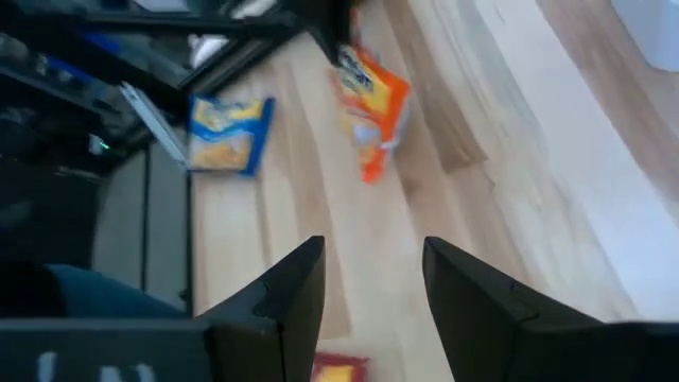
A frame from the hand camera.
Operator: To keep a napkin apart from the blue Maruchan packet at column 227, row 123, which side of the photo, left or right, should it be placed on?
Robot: right
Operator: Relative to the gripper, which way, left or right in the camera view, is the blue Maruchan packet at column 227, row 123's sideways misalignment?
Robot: left
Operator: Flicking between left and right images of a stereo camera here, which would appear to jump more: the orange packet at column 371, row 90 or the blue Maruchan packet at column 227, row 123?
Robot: the orange packet
